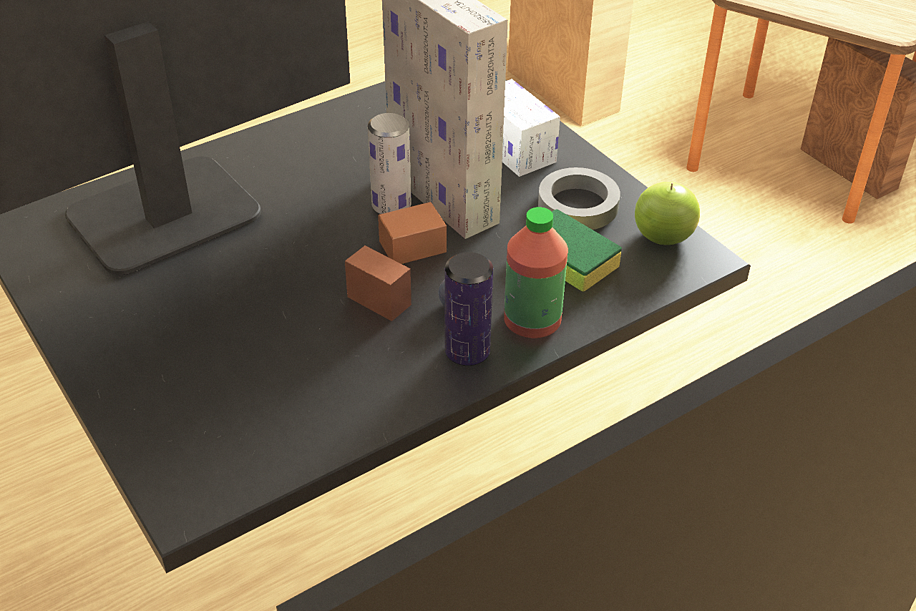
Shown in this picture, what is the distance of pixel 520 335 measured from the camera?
1369 millimetres

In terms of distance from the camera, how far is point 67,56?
1318mm

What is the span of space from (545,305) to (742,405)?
0.511m

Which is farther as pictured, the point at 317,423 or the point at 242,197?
the point at 242,197

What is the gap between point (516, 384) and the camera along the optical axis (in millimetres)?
1319

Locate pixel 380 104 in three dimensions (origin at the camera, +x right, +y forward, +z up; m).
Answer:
(-0.117, 1.738, 0.305)

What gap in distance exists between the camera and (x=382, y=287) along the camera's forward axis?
1359mm

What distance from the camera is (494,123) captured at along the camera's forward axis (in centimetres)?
141.0

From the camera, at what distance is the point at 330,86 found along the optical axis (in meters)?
1.581

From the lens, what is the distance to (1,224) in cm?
151.8

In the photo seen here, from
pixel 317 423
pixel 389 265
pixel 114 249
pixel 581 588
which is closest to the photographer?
pixel 581 588

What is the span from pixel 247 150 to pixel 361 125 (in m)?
0.173

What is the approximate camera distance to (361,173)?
1.608m

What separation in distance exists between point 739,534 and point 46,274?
3.009 feet

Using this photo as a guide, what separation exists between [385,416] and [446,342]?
11.7 cm

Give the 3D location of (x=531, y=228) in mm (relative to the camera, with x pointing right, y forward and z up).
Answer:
(82, 1284, 86)

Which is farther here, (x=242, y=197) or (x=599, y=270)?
(x=242, y=197)

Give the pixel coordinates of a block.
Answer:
(378, 282)
